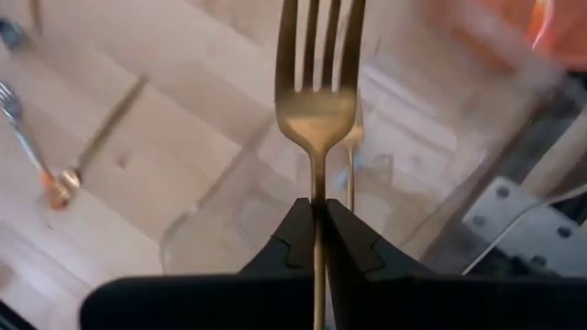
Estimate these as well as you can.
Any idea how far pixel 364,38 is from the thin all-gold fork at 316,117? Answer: About 7.9 in, straight-line.
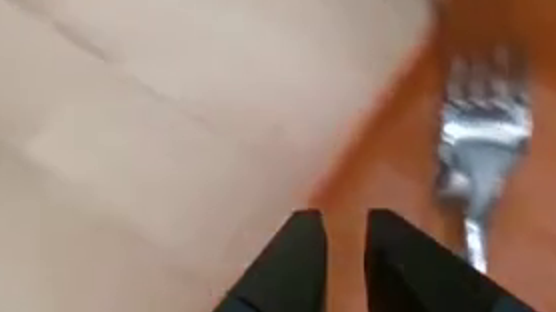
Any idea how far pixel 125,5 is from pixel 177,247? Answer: About 3.8 in, straight-line.
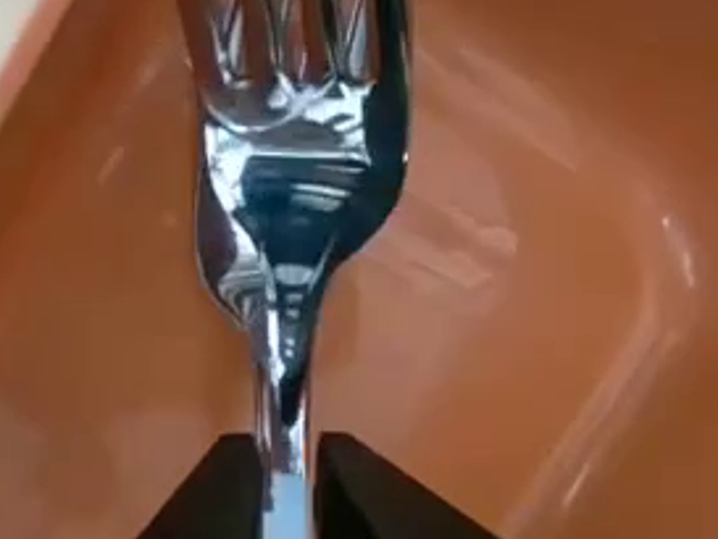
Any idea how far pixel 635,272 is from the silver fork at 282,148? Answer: About 3.5 in, straight-line.
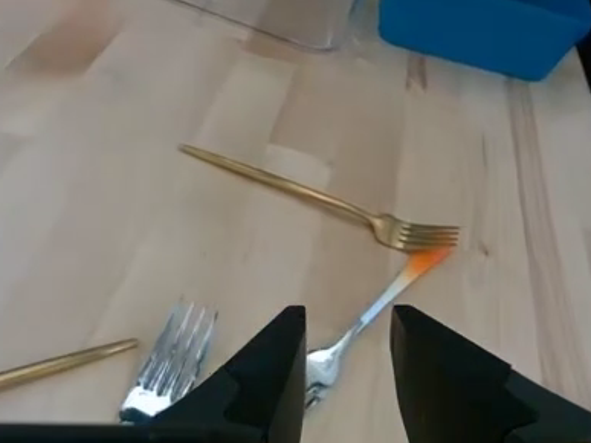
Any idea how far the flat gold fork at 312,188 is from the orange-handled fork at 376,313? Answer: About 3.7 in, straight-line.
